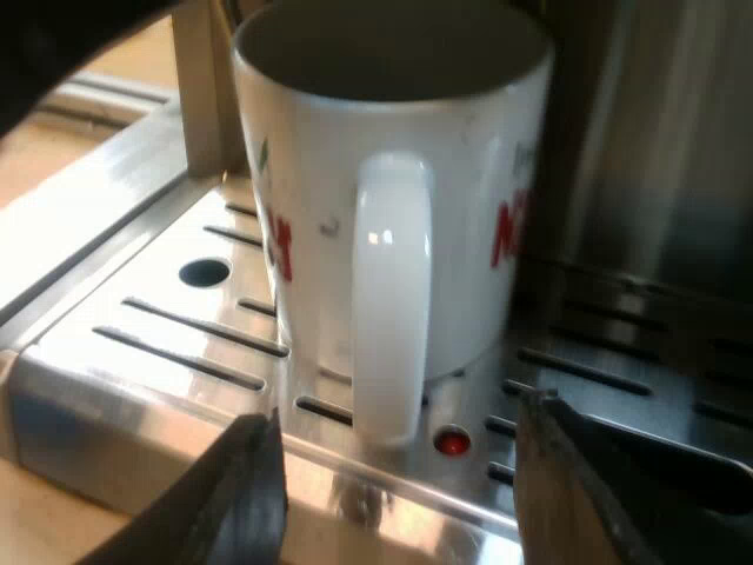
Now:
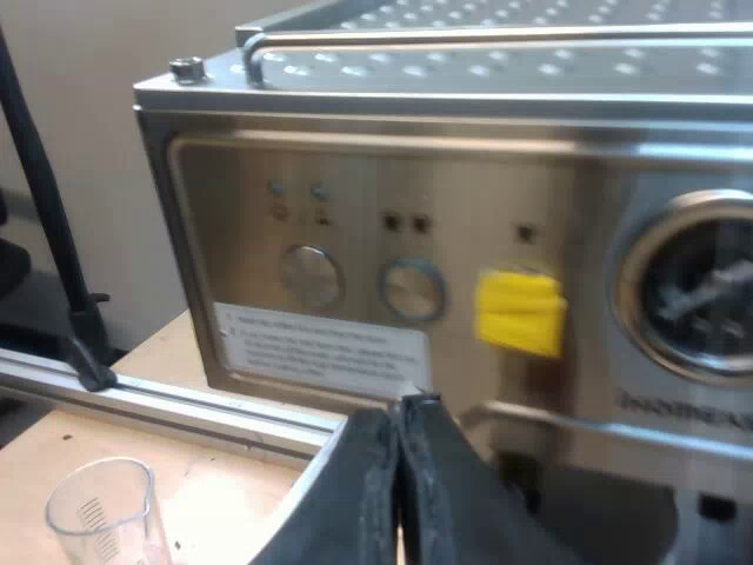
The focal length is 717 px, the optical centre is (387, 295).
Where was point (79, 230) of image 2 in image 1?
out of view
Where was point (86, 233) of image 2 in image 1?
out of view
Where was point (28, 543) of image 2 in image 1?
out of view
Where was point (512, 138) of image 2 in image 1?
out of view
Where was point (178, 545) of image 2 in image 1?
out of view
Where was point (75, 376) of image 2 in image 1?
out of view
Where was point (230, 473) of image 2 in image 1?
[65, 156]
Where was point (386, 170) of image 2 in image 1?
out of view
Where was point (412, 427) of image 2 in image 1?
on the gripper
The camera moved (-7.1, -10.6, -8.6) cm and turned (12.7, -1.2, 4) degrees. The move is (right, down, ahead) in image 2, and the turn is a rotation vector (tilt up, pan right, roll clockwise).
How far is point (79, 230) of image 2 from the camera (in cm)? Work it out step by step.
Match in image 1: out of view, so can't triangulate
Depth by eye ≈ 118.9 cm
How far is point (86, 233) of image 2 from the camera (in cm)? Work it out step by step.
Match in image 1: out of view, so can't triangulate
Depth by eye ≈ 118.5 cm
